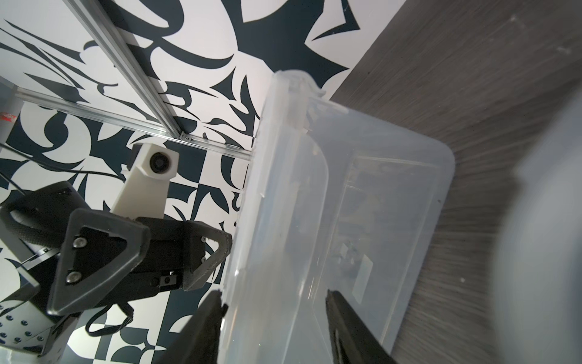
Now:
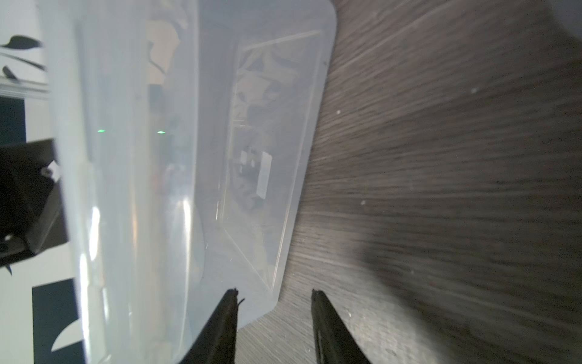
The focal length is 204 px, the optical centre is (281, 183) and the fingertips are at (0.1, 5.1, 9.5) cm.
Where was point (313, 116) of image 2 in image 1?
[423, 246]
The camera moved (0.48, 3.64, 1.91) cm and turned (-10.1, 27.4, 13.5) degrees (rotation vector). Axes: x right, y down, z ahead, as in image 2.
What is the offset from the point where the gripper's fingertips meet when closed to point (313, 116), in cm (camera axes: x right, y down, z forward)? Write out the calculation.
In image 1: (423, 246)
Lens distortion: small, but non-square pixels can throw off triangulation
Depth by eye ~ 12.4 cm
Right of the camera ~ 2.0 cm
Down from the camera ~ -3.8 cm
From the fingertips = (right, down, depth) - fingertips = (2.0, -3.8, 12.4) - (0.1, 5.1, 9.5) = (1.9, -8.9, 2.9) cm
Between the fingers? no
